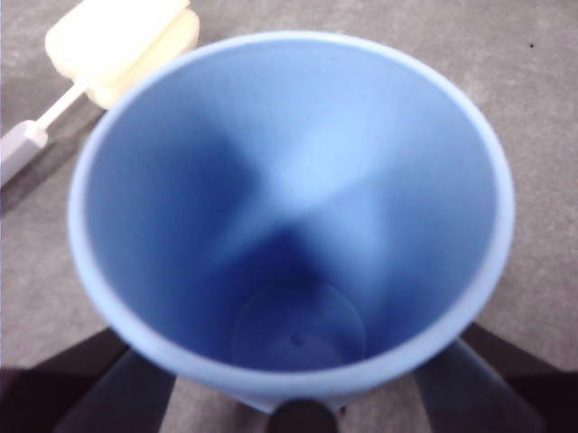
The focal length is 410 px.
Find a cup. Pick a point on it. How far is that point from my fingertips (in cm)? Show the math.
Where the fingertips would meet: pixel (295, 293), depth ≈ 13.4 cm
Cup: pixel (292, 205), depth ≈ 13.2 cm
Ahead = object depth - fingertip depth = 13.2 - 13.4 = -0.2 cm
Right of the fingertips ≈ -0.1 cm
Down from the fingertips ≈ -2.9 cm
Distance = √(ahead² + right² + down²) = √((-0.2)² + (-0.1)² + (-2.9)²) = 2.9 cm
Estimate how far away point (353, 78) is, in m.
0.10
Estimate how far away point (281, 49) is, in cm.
9.3
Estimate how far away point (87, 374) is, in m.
0.09
